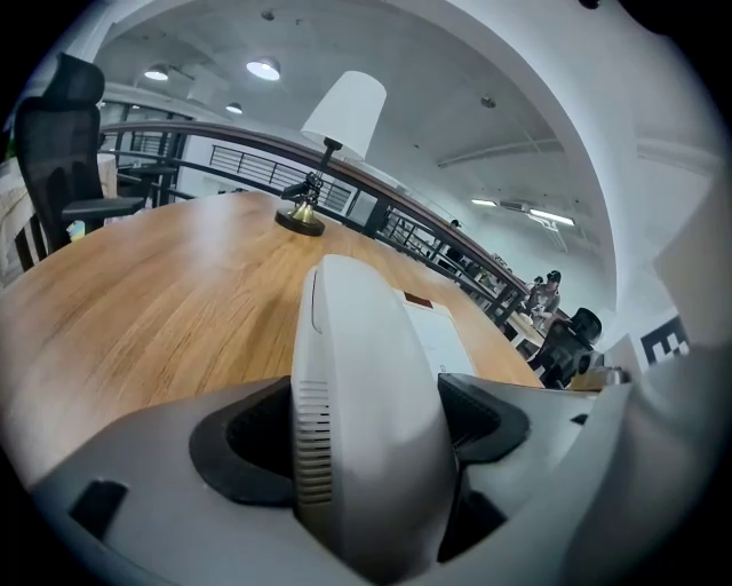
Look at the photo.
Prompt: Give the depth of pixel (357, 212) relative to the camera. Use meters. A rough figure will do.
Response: Approximately 6.79 m.

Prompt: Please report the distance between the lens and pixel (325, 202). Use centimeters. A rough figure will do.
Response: Approximately 598 cm.

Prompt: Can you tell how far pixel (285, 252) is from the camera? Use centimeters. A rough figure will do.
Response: Approximately 27 cm.

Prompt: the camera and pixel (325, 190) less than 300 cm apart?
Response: No.

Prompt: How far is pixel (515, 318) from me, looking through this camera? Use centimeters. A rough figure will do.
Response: Approximately 129 cm.

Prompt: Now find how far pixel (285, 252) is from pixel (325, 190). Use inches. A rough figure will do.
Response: Approximately 270 in.

